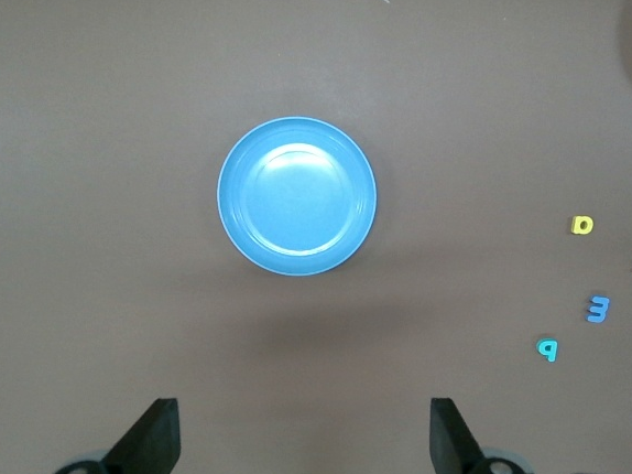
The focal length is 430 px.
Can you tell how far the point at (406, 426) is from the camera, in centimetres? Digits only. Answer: 60.4
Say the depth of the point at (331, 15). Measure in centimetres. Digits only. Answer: 52.2
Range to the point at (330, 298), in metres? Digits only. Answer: 0.577
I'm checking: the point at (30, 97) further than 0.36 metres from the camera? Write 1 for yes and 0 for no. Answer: 1
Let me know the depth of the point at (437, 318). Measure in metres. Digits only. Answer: 0.579
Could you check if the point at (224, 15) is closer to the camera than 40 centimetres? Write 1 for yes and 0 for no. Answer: 0
